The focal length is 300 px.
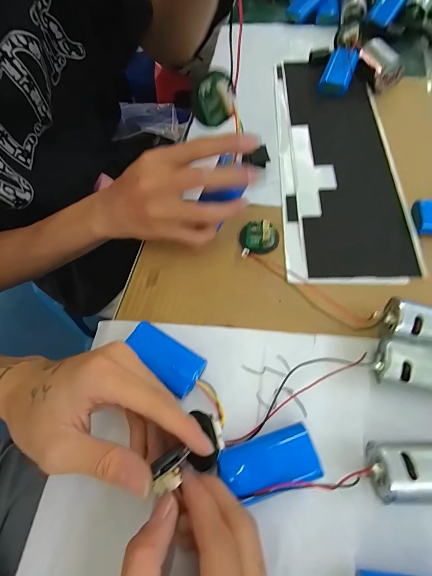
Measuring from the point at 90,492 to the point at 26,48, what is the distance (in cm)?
43.4

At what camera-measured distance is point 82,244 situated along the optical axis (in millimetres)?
310

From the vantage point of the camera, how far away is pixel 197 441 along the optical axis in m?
0.19

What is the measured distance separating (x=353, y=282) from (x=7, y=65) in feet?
1.36

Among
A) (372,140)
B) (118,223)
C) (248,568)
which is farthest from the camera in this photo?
(372,140)

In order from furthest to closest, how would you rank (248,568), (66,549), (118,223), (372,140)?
(372,140) → (118,223) → (66,549) → (248,568)

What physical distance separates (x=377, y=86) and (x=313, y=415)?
0.40 metres

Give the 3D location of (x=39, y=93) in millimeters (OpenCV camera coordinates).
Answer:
(-211, -232, 357)

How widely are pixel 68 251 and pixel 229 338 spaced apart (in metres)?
0.20

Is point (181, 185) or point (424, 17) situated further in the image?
point (424, 17)

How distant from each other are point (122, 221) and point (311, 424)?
0.775ft

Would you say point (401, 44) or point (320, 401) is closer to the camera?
point (320, 401)

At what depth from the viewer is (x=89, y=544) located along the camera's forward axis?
20.8 cm

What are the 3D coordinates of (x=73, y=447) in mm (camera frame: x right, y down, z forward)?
(-84, 94, 177)

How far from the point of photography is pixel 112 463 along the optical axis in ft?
0.56

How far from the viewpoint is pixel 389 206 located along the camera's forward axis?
1.290 feet

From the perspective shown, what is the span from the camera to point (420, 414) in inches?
8.73

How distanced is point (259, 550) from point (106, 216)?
0.901 ft

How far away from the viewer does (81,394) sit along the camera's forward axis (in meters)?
0.18

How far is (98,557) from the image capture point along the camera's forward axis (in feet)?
0.67

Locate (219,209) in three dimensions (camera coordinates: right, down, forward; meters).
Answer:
(0.003, -0.066, 0.254)

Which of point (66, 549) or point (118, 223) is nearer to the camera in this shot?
point (66, 549)

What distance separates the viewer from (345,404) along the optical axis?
0.23 metres
